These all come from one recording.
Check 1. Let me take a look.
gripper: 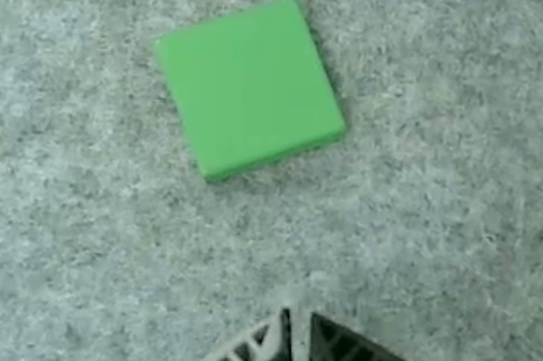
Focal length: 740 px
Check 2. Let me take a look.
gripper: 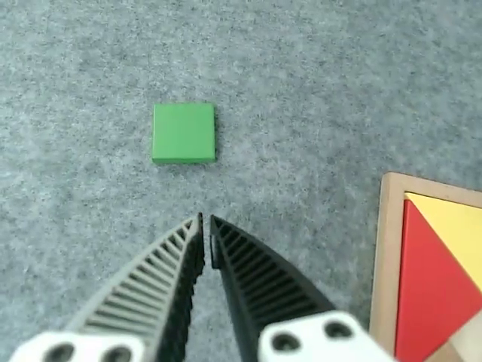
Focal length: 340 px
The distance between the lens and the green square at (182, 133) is 7.5 inches.
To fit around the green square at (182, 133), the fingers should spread 1.4 inches.
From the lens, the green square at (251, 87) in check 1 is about 6.8 inches away.
